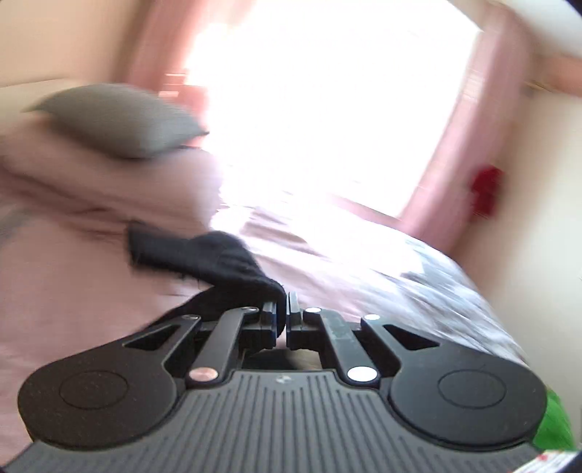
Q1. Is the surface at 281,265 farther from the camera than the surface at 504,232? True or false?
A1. false

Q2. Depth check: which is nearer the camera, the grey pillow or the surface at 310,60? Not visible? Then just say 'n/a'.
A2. the grey pillow

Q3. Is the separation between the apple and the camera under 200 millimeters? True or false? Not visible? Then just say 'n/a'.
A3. n/a

